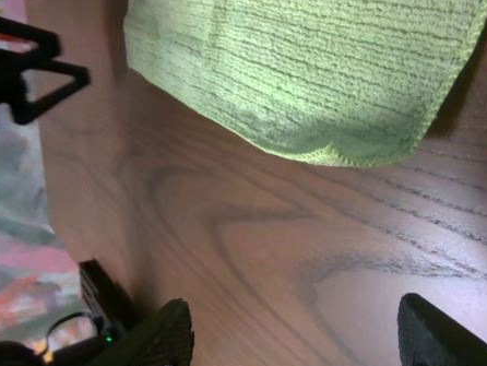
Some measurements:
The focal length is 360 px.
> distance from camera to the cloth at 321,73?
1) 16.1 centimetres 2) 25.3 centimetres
1
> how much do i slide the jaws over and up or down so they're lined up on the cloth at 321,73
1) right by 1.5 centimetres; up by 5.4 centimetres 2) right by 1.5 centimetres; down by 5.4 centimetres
1
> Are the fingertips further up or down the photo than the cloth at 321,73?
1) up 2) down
2
